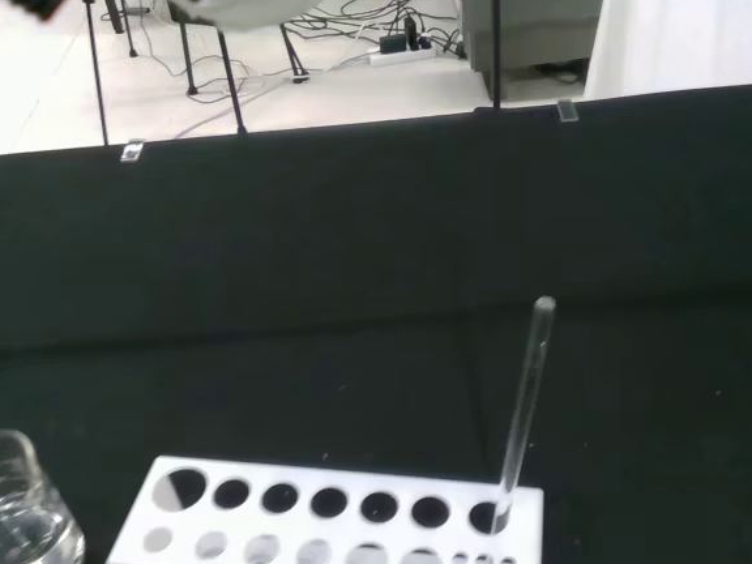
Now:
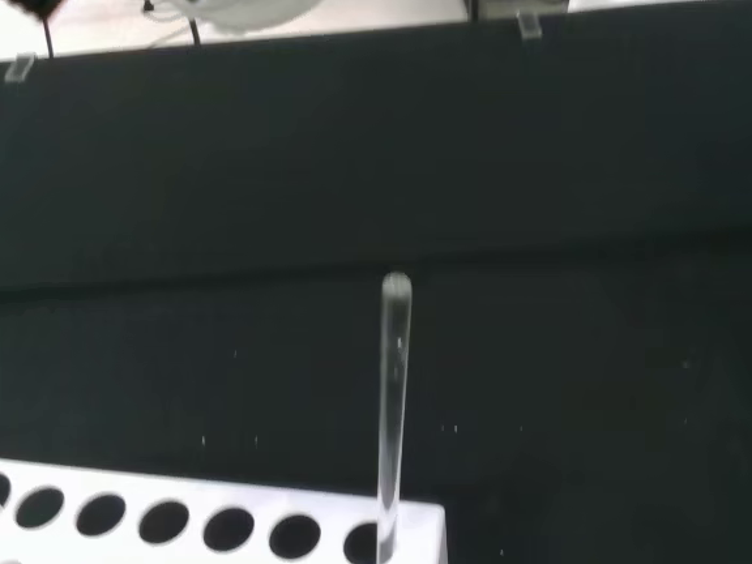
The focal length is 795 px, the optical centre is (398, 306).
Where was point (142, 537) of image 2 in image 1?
[314, 513]
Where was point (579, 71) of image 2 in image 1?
[612, 150]
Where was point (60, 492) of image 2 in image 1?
[246, 482]
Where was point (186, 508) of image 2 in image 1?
[344, 492]
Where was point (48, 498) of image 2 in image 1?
[237, 486]
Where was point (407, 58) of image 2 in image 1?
[464, 140]
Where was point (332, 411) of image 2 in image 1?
[428, 431]
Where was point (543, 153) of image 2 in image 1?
[587, 220]
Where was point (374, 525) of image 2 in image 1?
[489, 504]
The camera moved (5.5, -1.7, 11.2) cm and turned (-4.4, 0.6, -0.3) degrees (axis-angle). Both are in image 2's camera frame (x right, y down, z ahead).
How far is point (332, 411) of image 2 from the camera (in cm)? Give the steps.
In image 1: (428, 431)
Lens distortion: small
With the camera's turn undone = (428, 431) rotated by (4.4, -0.6, 0.3) degrees = (419, 369)
Disparity in x = 419 − 332 = 87 px
Pixels from centre = 419 − 398 = 21 px
Depth = (focal length × move right − pixels from centre × move ahead) / disparity = (795 × 5.5 − 21 × 11.2) / 87 = (4372.5 − 235.2) / 87 = 4137.3 / 87 = 47.6 cm
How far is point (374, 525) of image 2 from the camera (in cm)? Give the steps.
In image 1: (489, 504)
Lens distortion: small
With the camera's turn undone = (489, 504) rotated by (4.4, -0.6, 0.3) degrees = (478, 441)
Disparity in x = 478 − 374 = 104 px
Pixels from centre = 478 − 398 = 80 px
Depth = (focal length × move right − pixels from centre × move ahead) / disparity = (795 × 5.5 − 80 × 11.2) / 104 = (4372.5 − 896) / 104 = 3476.5 / 104 = 33.4 cm
